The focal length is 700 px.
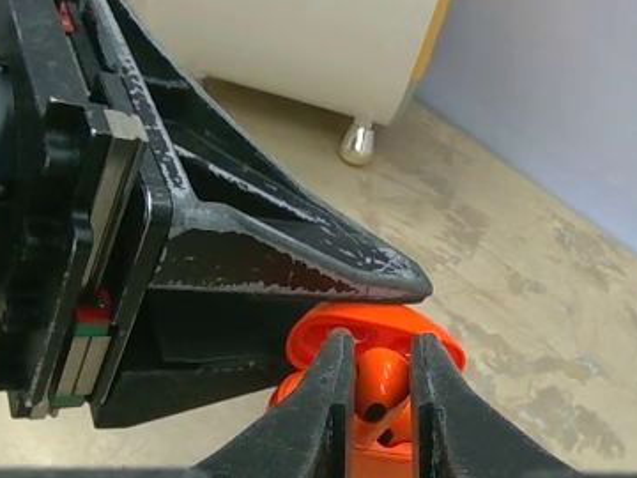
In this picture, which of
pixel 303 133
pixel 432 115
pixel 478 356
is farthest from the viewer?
pixel 432 115

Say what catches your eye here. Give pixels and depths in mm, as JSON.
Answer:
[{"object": "red-orange earbud", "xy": [379, 393], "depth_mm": 153}]

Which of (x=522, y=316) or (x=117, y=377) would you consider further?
(x=522, y=316)

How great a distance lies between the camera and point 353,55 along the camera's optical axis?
0.435 metres

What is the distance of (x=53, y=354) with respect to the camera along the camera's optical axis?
14.6 centimetres

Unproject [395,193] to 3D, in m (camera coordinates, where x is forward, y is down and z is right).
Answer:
(0.511, -0.033, 0.057)

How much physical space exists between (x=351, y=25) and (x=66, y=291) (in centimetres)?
32.1

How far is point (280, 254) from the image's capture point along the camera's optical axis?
15.3 cm

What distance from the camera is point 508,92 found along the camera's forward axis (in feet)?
1.913

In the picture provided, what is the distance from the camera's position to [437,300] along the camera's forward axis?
442mm

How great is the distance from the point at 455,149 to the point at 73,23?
425 millimetres

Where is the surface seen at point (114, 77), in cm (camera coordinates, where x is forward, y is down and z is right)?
(16.1, -3.6, -4.5)

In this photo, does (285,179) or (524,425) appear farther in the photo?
(524,425)

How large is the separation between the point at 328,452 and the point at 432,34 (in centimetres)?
37.2

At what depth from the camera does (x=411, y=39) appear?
0.416 meters

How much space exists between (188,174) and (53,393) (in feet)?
0.184

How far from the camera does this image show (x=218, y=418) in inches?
13.65

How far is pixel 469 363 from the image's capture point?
0.408 m
